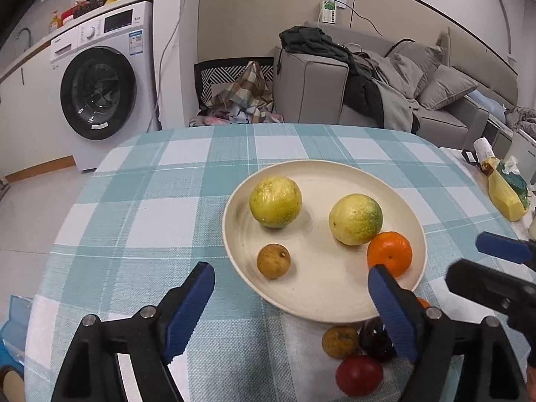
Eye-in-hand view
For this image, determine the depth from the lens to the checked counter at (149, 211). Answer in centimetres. 22.7 centimetres.
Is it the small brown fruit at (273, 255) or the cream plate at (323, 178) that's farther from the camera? The cream plate.
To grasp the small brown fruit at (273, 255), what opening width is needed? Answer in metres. 0.028 metres.
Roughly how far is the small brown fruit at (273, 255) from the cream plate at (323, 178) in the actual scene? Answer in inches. 5.6 inches.
